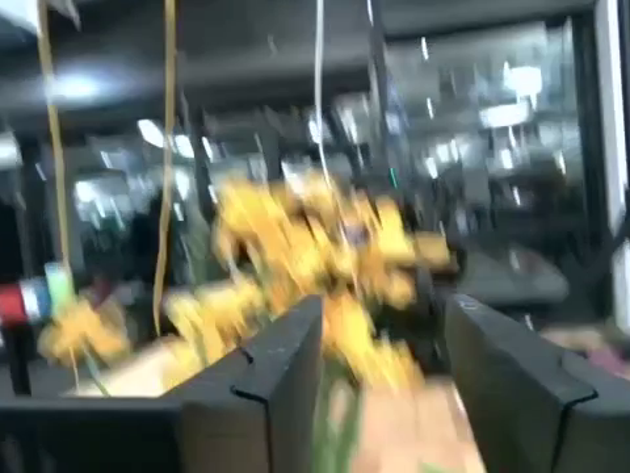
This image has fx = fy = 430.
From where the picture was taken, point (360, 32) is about 125.8 inches away.
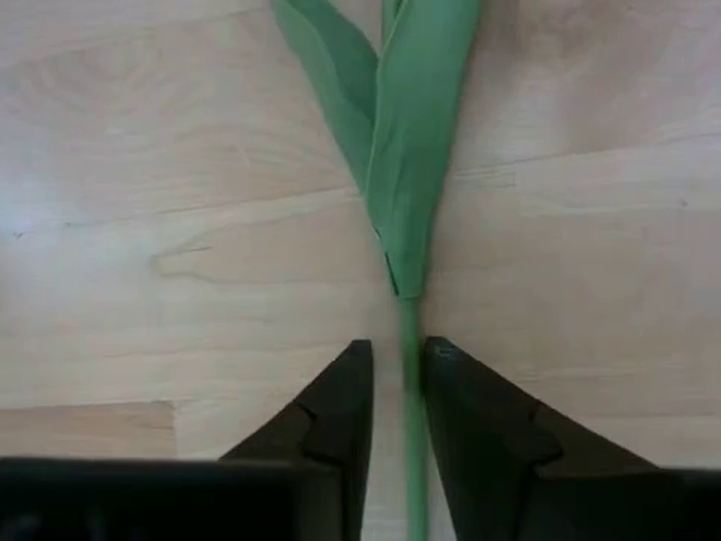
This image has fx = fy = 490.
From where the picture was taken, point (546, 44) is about 4.0 inches away.
